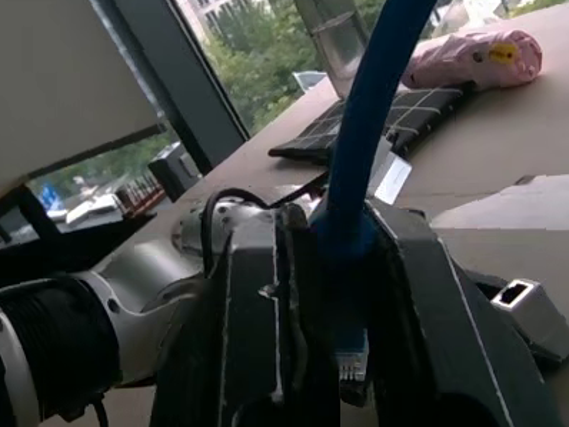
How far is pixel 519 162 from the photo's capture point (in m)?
0.41

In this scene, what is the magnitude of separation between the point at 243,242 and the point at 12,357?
0.21 m

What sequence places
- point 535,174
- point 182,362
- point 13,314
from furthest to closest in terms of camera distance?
point 535,174 > point 13,314 > point 182,362

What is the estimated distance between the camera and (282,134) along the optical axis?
0.70 m

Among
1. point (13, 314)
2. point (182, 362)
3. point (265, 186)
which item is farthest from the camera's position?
point (265, 186)

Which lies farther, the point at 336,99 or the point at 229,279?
the point at 336,99

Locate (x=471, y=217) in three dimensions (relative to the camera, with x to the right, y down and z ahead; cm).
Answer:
(12.5, 0.3, 38.3)

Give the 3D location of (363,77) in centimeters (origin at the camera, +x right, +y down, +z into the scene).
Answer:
(1.0, -1.7, 7.0)

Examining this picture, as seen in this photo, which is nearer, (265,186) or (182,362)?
(182,362)

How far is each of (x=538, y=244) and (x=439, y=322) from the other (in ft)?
0.96

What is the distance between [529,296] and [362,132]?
0.671 ft

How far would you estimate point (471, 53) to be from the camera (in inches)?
20.53

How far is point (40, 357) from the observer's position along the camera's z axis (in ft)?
0.85

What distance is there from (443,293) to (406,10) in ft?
0.11

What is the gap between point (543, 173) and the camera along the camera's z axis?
1.248 ft

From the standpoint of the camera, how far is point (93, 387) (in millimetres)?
281

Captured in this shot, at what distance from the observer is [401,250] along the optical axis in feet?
0.26

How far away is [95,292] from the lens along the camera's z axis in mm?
287

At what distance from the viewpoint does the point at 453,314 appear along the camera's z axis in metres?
0.07

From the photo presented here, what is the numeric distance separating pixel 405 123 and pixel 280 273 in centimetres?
46.8

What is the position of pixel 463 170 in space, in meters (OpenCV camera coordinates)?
(0.139, -0.033, 0.440)

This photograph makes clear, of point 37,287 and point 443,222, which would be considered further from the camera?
point 443,222

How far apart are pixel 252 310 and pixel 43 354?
8.84 inches
